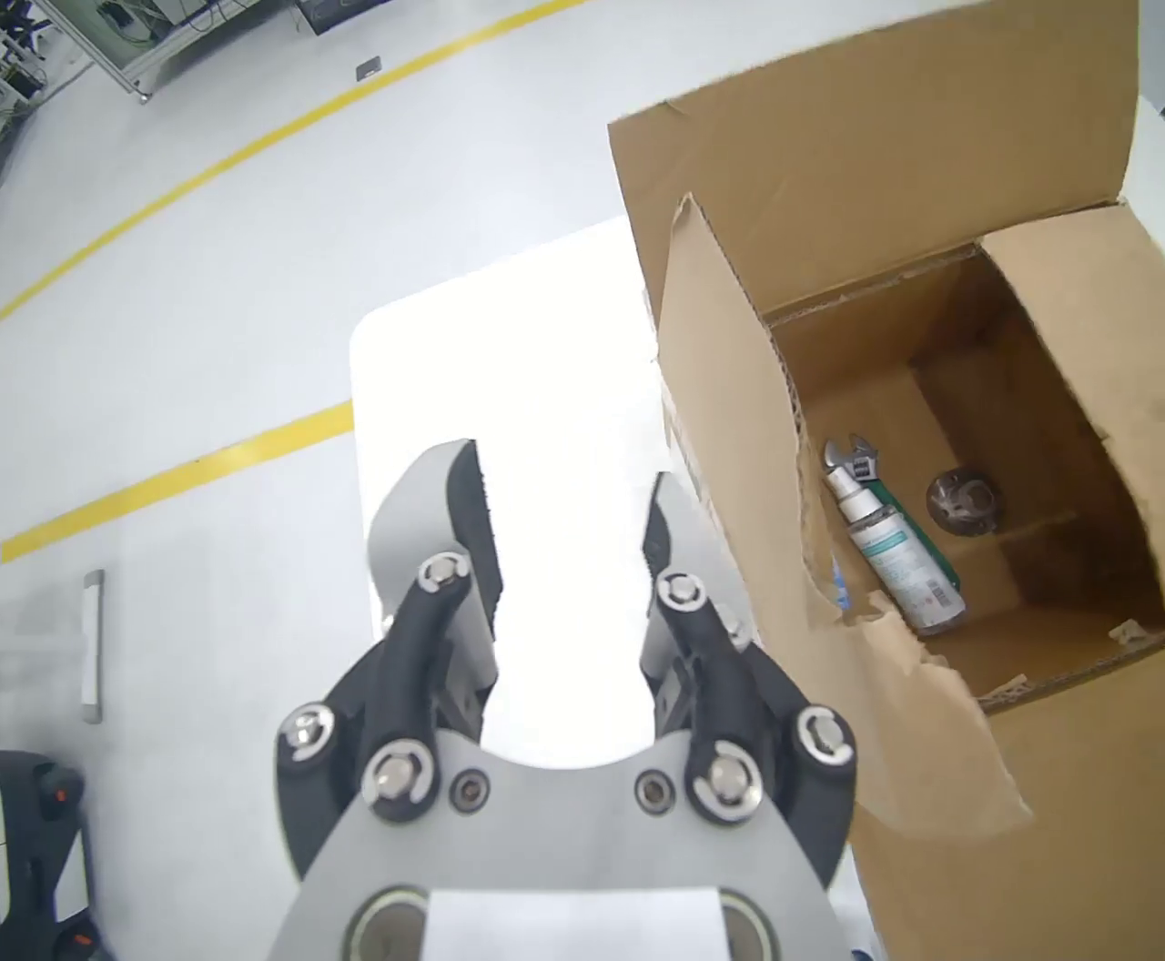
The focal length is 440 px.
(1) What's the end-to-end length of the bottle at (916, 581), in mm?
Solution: 143 mm
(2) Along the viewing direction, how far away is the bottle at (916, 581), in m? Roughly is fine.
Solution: 0.31 m
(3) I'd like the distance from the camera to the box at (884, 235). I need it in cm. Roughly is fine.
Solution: 23 cm
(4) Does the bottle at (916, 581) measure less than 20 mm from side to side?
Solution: No
